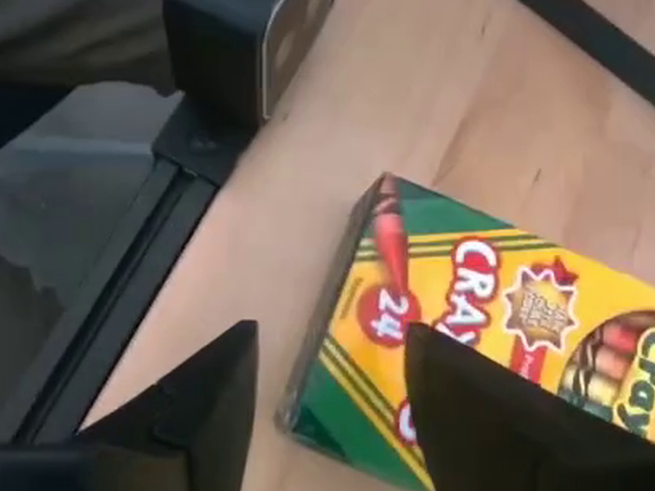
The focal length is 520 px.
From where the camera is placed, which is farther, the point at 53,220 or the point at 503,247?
the point at 53,220

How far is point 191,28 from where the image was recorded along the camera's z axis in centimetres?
11.9

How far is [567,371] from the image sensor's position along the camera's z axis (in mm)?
138

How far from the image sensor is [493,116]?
0.182 meters

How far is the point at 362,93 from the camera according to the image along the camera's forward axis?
175mm

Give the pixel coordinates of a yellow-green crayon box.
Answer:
(506, 363)

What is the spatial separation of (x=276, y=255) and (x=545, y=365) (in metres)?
0.079

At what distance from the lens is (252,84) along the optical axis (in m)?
0.130

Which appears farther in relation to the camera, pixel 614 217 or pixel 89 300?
pixel 614 217

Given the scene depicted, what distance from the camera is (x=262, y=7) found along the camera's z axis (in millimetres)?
115

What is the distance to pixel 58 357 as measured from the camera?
13.7 cm

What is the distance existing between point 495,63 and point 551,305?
0.092m

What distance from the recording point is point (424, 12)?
18.7cm

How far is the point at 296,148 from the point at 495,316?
0.257ft

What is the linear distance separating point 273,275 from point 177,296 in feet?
0.095

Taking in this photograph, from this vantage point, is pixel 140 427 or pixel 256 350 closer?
pixel 140 427

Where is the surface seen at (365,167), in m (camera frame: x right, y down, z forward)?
(0.012, -0.025, 0.169)

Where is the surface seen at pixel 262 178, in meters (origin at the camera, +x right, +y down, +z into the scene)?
(-0.021, -0.021, 0.161)
